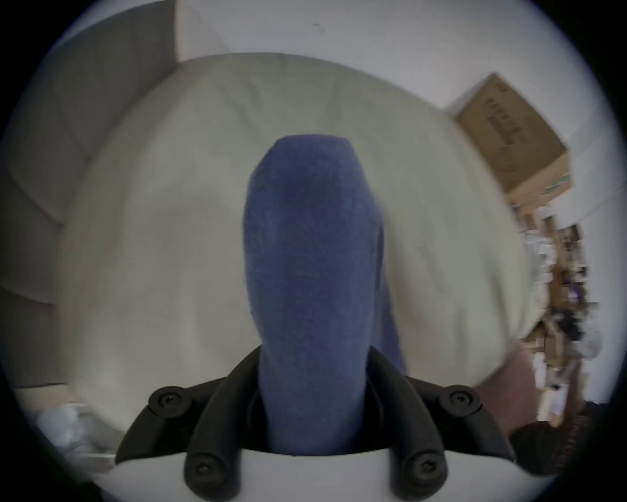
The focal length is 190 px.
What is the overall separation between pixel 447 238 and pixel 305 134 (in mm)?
333

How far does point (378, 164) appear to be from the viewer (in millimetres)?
314

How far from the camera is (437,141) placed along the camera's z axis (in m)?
0.455

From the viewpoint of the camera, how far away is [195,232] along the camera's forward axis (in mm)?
203

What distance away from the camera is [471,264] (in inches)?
11.67

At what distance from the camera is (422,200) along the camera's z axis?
1.023ft

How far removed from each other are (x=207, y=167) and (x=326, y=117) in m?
0.270

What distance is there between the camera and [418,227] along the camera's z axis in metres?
0.285

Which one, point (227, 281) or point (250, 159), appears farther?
point (250, 159)

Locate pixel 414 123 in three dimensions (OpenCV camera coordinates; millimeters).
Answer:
(329, -419, 454)

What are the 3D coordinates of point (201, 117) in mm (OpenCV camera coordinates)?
(-225, -270, 264)

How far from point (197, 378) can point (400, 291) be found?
0.285m

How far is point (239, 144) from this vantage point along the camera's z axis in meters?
0.258

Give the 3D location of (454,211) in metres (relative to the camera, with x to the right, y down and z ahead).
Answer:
(0.319, -0.092, 0.336)

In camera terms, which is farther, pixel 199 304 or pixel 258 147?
pixel 258 147

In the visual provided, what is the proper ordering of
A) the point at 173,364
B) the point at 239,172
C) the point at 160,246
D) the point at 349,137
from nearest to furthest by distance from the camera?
the point at 173,364 < the point at 160,246 < the point at 239,172 < the point at 349,137

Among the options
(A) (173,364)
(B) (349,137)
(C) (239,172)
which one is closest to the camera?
(A) (173,364)

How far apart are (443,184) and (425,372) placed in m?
0.405

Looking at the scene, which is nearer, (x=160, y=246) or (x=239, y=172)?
(x=160, y=246)

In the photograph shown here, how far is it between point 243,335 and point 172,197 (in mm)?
211

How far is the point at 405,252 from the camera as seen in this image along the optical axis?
261 millimetres

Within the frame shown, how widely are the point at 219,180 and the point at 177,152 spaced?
0.384 feet

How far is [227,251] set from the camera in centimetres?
20.6
